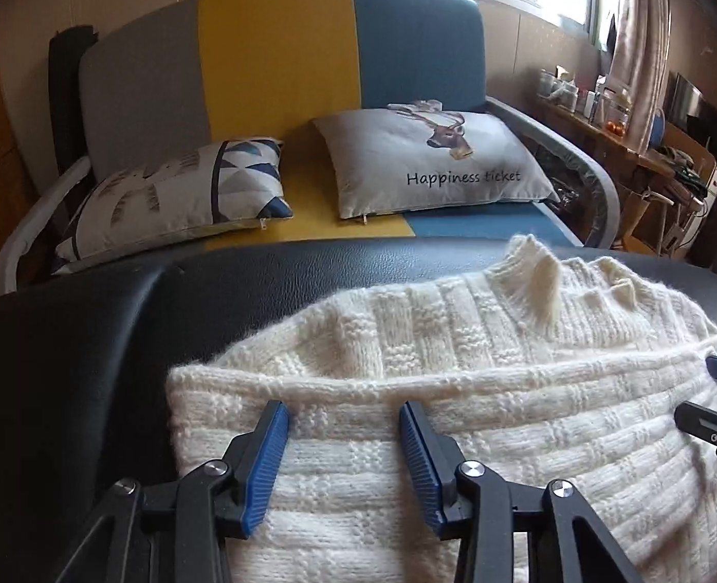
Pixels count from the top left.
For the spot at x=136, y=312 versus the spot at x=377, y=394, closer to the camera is the spot at x=377, y=394.
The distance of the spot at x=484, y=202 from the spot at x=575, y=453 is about 612 millimetres.
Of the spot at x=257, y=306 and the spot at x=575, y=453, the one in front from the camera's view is the spot at x=575, y=453.
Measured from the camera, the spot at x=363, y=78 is 654 millimetres away.
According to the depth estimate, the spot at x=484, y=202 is 622 millimetres from the camera.
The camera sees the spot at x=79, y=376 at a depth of 146 millimetres.
